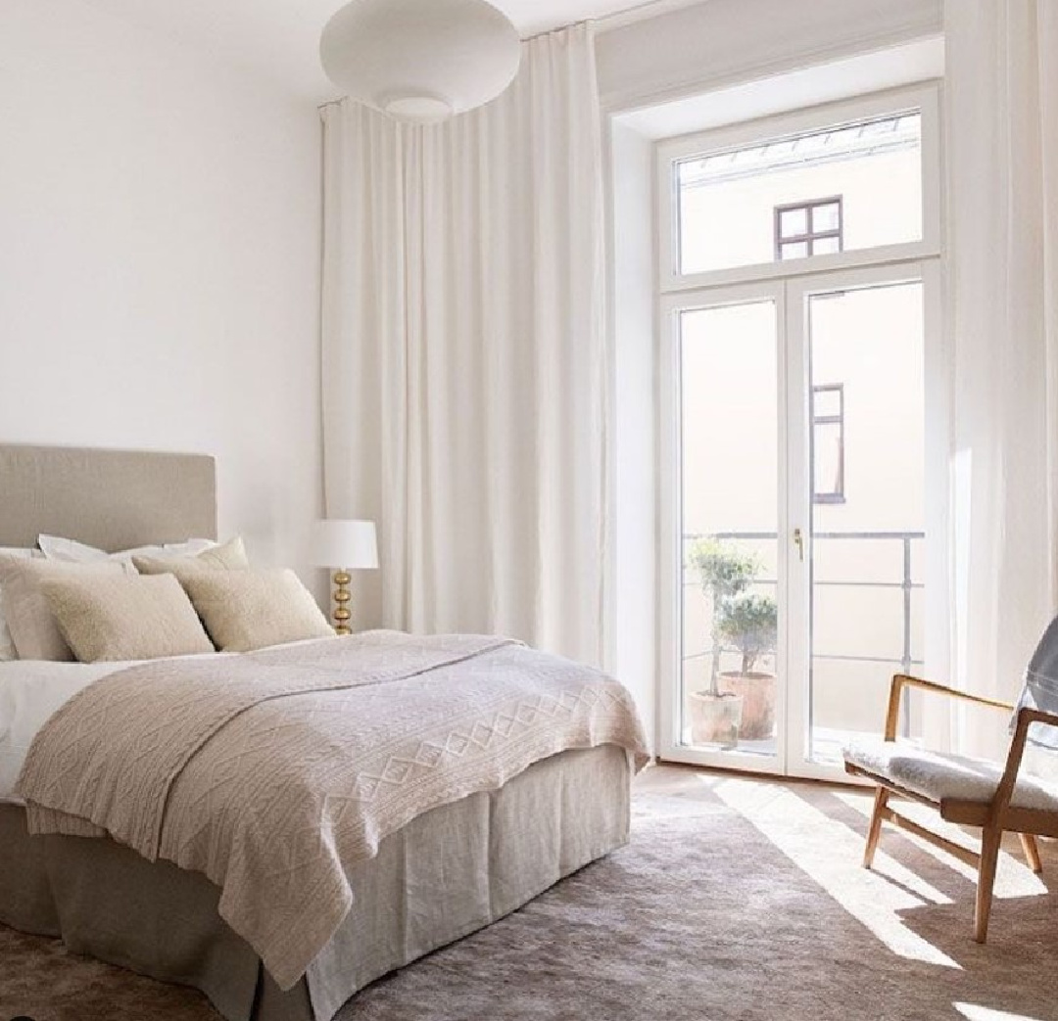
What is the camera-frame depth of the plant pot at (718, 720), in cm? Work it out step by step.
Edges: (721, 692), (721, 748)
Real size across the line of sight ≈ 25.5 cm
Size in pixels = 748 − 692 = 56 px
Focal length ≈ 1080 px
Distance = focal length × real size ÷ size in pixels = 1080 × 25.5 ÷ 56 = 491.8 cm
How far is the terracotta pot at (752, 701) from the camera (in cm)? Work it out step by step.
Edges: (750, 671), (750, 740)
Real size across the line of sight ≈ 30.6 cm
Size in pixels = 740 − 671 = 69 px
Distance = focal length × real size ÷ size in pixels = 1080 × 30.6 ÷ 69 = 479.0 cm
